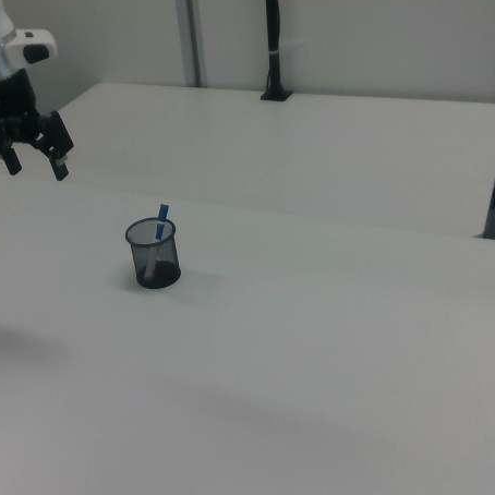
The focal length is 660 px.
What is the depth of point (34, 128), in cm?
92.3
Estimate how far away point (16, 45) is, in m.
0.86
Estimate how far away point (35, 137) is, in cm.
94.3
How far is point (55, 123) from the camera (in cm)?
91.3
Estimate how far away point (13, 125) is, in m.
0.94
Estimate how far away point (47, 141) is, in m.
0.94
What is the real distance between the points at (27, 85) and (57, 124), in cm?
6.5
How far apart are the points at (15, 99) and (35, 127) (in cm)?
4.8
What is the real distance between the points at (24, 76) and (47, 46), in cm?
5.6
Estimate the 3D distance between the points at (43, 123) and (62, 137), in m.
0.04
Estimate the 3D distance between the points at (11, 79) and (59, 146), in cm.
11.1
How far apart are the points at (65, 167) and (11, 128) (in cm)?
9.4
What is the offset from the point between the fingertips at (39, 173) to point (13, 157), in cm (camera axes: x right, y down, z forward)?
-4.2, -2.6, 1.0
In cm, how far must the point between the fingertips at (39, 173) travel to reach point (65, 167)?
5.8
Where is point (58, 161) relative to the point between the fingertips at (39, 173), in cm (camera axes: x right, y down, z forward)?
3.7, -1.3, -5.0
